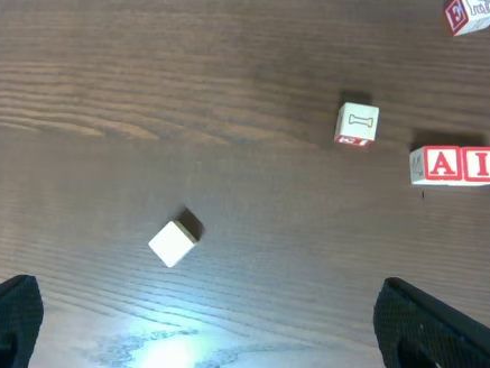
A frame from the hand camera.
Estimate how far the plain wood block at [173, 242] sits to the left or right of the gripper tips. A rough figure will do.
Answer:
3 centimetres to the left
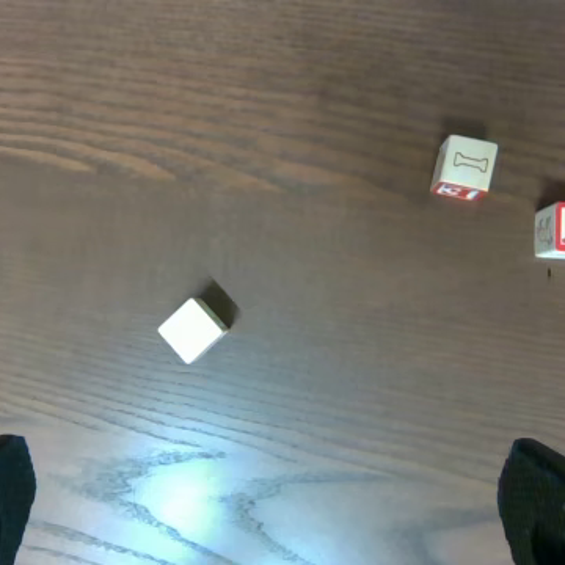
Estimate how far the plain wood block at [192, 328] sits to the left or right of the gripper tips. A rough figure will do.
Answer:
4 centimetres to the left
